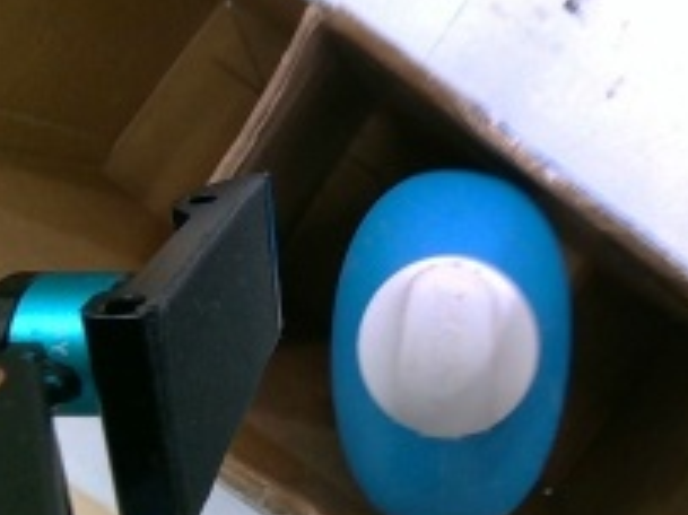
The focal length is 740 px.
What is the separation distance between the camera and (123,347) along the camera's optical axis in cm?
7.4

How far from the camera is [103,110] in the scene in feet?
1.038

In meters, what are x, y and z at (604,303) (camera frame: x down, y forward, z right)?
(0.020, 0.308, 0.113)

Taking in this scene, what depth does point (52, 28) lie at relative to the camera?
0.256m

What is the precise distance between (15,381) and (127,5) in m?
0.241

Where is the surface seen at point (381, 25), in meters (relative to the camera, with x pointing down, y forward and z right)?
(-0.103, 0.323, 0.017)

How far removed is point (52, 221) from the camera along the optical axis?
248 millimetres

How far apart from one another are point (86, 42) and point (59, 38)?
0.048ft

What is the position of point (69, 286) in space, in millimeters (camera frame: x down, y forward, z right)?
(3, 87, -30)

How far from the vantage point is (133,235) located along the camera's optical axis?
29.0cm

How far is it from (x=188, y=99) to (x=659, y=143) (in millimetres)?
210

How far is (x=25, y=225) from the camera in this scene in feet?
0.753

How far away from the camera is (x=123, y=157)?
0.342 meters

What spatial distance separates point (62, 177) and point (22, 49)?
0.058 meters

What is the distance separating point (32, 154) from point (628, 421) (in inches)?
9.94

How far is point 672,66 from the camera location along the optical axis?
302mm

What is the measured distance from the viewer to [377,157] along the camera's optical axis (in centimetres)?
32.0

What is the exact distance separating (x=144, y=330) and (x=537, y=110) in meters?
0.271
